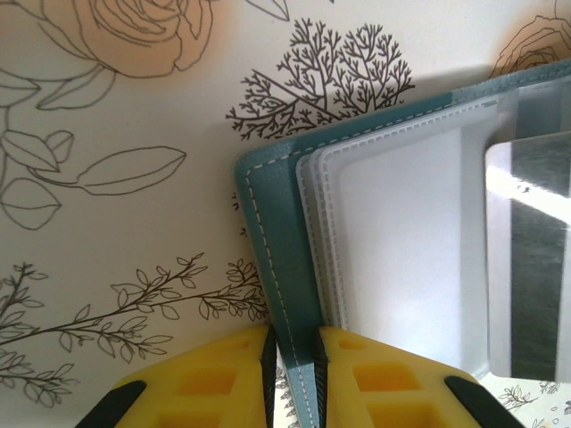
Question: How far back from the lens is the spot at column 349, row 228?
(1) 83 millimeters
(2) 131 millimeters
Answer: 1

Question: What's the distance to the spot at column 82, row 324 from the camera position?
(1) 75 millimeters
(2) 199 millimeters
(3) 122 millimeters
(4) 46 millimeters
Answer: 1

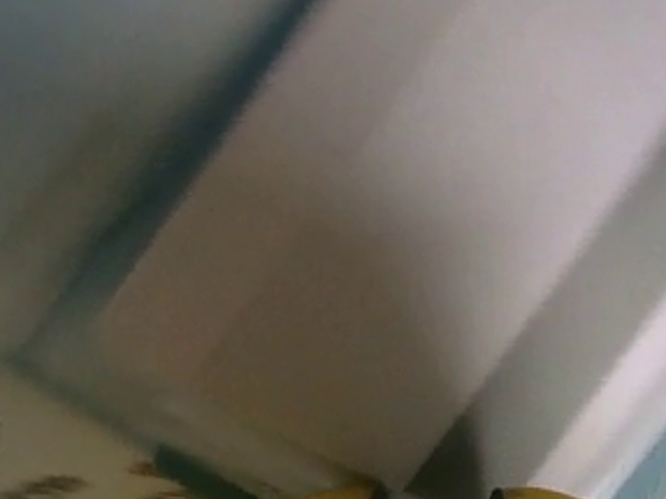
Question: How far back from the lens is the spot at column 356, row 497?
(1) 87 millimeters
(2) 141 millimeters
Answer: 1

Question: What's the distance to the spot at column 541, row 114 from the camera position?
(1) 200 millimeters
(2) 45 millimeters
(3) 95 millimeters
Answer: 3

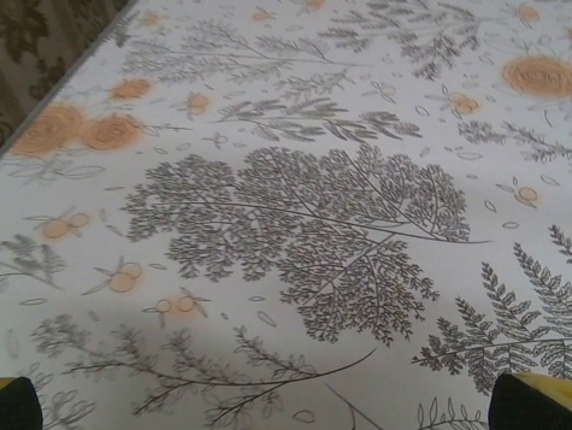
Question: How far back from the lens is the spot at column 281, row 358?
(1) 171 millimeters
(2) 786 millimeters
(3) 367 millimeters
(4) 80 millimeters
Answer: 1

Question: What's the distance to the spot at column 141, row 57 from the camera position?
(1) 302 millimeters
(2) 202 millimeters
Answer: 1

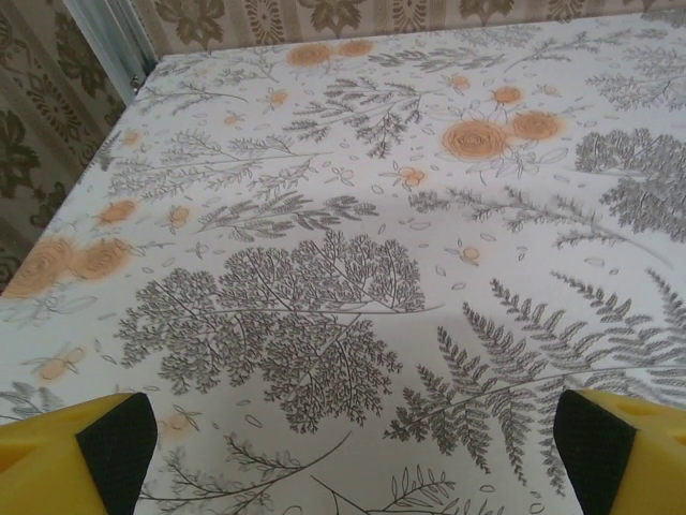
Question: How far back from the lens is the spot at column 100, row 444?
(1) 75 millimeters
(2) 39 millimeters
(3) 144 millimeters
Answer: 1

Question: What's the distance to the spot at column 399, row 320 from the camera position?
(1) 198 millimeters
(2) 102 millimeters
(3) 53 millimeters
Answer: 1

